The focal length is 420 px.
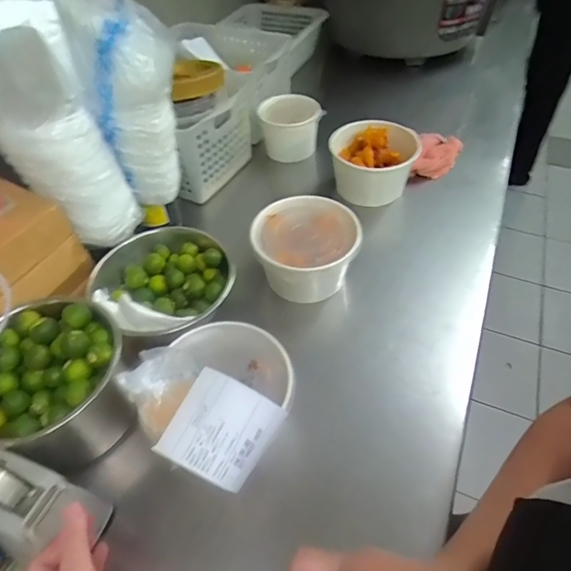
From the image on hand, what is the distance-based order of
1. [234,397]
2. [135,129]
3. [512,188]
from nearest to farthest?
1. [234,397]
2. [135,129]
3. [512,188]

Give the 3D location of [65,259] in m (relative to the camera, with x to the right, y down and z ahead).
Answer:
(-0.263, -0.031, 0.499)

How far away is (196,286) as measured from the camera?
499mm

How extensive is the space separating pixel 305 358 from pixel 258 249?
16.6 cm

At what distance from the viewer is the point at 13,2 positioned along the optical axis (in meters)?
0.474

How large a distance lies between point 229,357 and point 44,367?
0.183 meters

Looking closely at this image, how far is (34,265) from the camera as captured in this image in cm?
48.1

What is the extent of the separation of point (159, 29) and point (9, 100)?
171 mm

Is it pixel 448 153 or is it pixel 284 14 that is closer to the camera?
pixel 448 153

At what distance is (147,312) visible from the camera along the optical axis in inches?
17.49

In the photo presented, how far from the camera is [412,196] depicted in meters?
0.713

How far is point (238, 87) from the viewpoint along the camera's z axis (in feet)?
2.189

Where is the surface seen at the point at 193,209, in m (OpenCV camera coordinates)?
(-0.155, -0.127, 0.702)

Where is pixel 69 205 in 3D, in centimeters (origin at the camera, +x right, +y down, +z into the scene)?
(-24.4, -9.0, 47.2)

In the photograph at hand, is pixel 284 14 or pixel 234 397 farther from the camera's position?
pixel 284 14

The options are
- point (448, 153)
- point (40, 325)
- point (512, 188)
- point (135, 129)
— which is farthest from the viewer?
point (512, 188)

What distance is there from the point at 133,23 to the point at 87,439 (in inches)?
17.28

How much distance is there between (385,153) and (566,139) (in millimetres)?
2192

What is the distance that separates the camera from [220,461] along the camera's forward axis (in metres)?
0.337

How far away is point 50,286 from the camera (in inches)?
19.59

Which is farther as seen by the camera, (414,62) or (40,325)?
(414,62)

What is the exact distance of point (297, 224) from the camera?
0.552 m

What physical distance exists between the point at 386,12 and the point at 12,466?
1.047m
